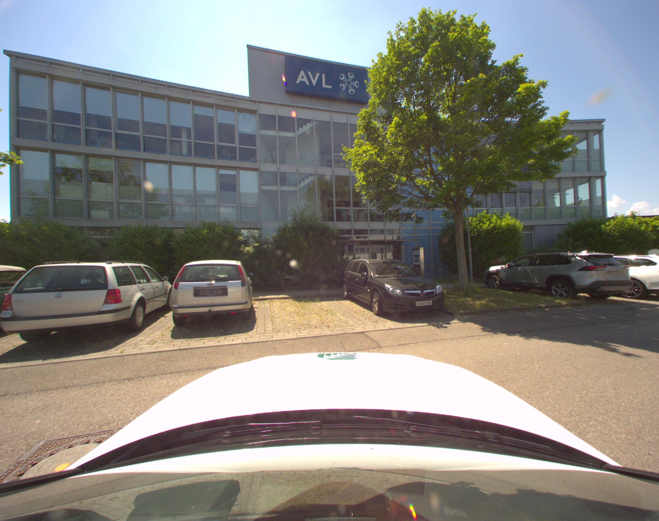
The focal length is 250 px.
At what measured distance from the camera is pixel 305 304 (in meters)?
8.08

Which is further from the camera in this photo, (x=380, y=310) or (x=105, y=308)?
(x=380, y=310)

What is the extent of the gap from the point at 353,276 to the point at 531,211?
18.6 meters

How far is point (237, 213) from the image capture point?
48.9 feet

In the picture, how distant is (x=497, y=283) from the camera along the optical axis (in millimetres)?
10772

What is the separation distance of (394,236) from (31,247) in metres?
17.5

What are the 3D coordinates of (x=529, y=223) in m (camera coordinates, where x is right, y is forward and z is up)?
(14.91, 18.78, 2.68)

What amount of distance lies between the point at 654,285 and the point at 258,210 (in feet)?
56.5

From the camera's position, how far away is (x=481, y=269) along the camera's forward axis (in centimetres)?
1410

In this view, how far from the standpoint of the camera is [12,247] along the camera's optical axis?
8.37m

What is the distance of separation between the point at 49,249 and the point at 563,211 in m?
30.0

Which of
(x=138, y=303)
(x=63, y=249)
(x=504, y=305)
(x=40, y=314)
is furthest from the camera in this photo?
(x=63, y=249)

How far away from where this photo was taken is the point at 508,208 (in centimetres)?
1888

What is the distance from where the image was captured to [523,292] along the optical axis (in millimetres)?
9471

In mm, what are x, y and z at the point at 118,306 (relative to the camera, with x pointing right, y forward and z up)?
(-4015, 4581, -873)

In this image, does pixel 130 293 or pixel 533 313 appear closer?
pixel 130 293

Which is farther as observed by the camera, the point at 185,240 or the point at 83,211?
the point at 83,211

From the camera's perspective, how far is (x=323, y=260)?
39.2 feet

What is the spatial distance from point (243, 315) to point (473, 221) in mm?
14137

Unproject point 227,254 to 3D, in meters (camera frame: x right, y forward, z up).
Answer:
(-4.63, 10.76, 0.19)

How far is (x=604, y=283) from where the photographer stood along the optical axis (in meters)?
7.56

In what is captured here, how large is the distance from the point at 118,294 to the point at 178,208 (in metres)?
10.9

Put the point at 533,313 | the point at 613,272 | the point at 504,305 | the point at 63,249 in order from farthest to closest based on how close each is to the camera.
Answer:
the point at 63,249
the point at 613,272
the point at 504,305
the point at 533,313
